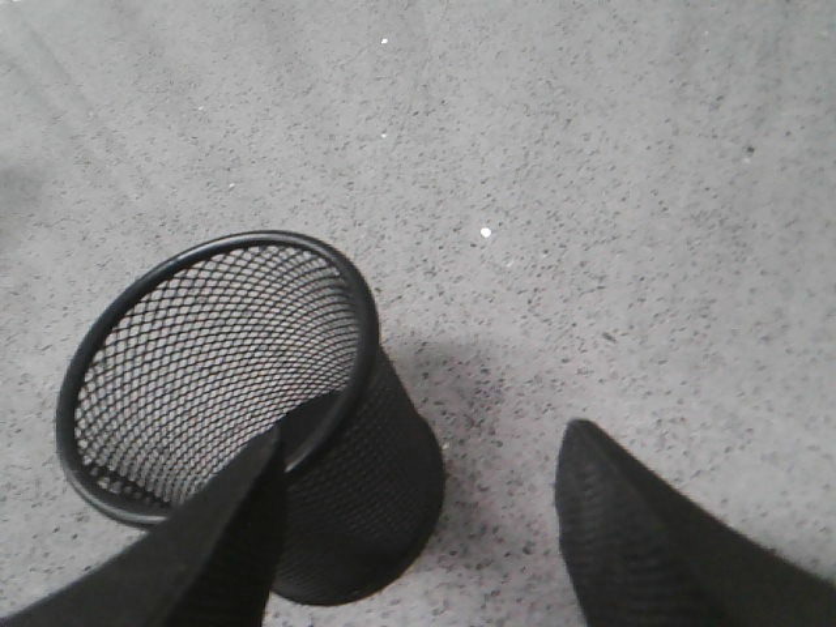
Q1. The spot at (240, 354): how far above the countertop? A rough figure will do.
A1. 50 mm

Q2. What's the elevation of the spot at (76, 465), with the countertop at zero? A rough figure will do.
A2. 97 mm

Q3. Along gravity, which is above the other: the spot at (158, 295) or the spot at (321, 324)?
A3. the spot at (158, 295)

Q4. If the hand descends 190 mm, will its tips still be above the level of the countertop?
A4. no

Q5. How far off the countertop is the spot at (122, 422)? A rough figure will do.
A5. 76 mm

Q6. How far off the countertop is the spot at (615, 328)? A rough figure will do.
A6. 0 mm

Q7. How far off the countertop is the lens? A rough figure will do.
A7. 222 mm

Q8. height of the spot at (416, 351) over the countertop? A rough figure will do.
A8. 0 mm

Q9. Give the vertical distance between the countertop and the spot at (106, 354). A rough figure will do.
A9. 91 mm

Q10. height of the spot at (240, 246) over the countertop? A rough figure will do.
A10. 96 mm

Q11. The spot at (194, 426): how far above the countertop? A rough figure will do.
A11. 45 mm

